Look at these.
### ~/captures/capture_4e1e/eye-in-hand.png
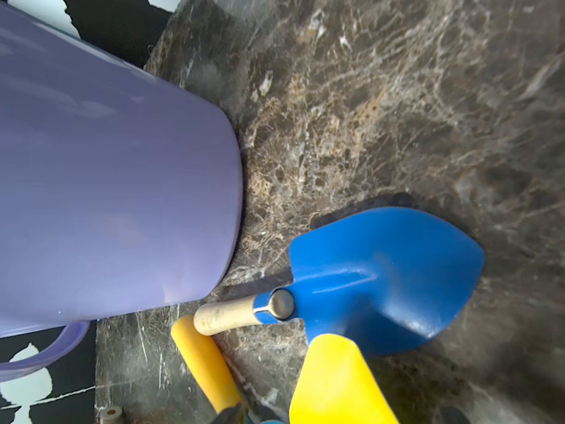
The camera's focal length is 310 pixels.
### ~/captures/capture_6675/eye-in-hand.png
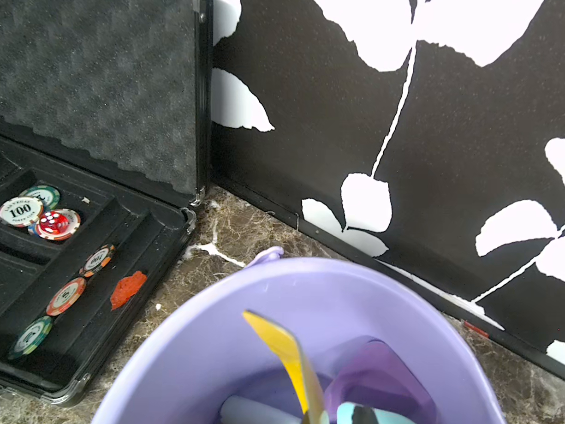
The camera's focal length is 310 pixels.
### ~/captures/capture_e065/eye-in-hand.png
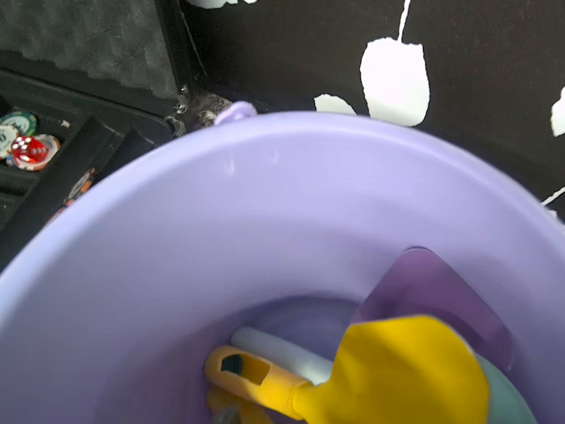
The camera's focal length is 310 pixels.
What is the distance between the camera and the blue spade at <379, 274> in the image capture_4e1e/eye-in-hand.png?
126 mm
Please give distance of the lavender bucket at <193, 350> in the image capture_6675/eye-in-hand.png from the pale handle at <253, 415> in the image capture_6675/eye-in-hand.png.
129 mm
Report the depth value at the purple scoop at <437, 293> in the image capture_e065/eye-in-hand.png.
145 mm
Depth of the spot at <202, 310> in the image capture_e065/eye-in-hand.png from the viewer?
188 mm
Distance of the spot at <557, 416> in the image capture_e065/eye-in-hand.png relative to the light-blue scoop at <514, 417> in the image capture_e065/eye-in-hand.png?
15 mm
